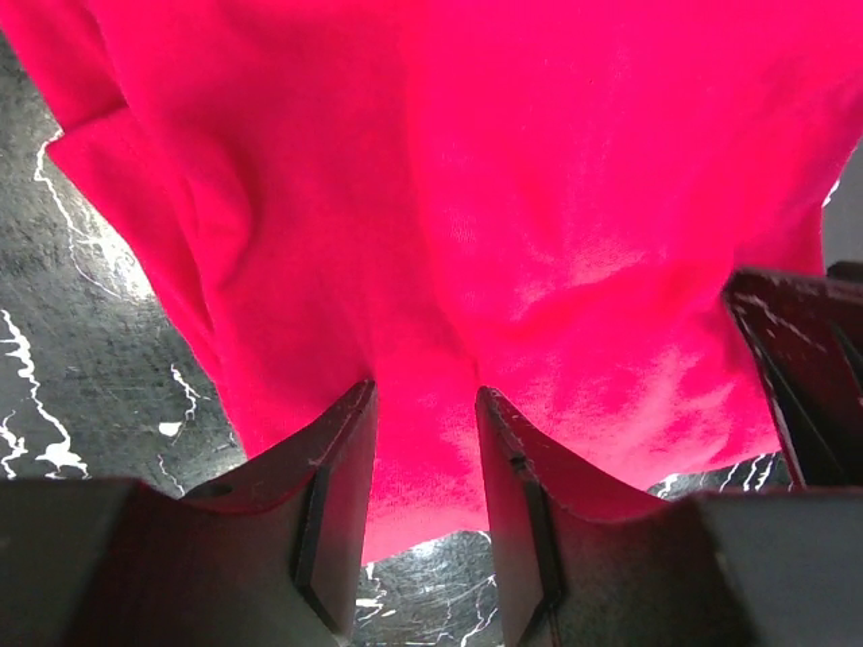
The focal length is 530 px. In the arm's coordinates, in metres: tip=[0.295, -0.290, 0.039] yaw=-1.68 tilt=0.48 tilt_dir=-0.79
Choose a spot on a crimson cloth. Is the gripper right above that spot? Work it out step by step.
Crimson cloth: pixel (438, 198)
Spot straight below the gripper: (426, 394)
Error right in the picture: about 0.004 m
Error up in the picture: about 0.055 m
Picture right, in the arm's axes = (cos(yaw), sin(yaw)) = (cos(-1.68), sin(-1.68)) = (-0.109, -0.994)
Picture up, in the arm's axes = (-sin(yaw), cos(yaw)) = (0.994, -0.109)
Move = error right * picture right + error up * picture up = 0.004 * (-0.109, -0.994) + 0.055 * (0.994, -0.109) = (0.054, -0.010) m
Target = tip + move = (0.295, -0.290) + (0.054, -0.010) = (0.349, -0.300) m
Distance to move = sqrt(0.054^2 + (-0.010)^2) = 0.055 m
Lined up (within 0.02 m)? 0.055 >= 0.02, so no
